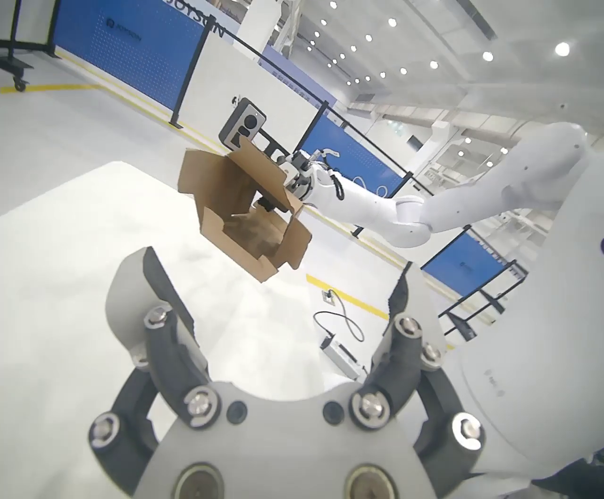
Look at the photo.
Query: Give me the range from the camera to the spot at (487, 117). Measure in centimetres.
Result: 426.9
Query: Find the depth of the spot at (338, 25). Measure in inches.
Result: 199.2
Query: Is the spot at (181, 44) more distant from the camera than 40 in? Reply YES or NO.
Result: YES.
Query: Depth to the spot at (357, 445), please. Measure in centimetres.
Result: 5.0
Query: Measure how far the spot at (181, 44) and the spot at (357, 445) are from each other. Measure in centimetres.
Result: 329.1
